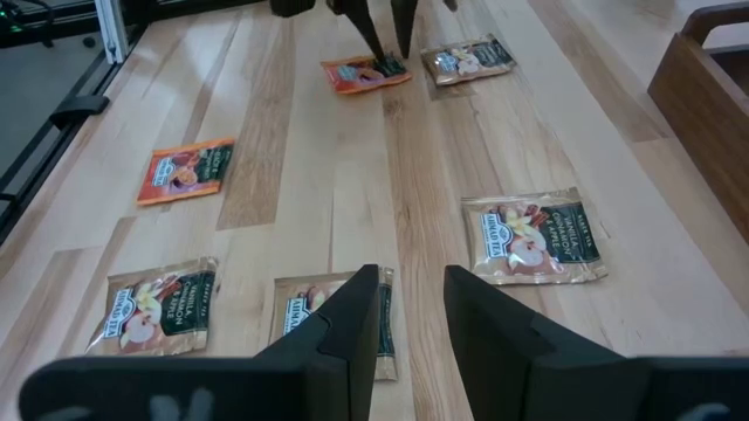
Measured from the fingertips in the gripper frame, the wooden tray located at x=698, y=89 lies 0.20m to the right, 0.04m up and 0.17m forward.
The red packet located at x=185, y=173 lies to the gripper's left.
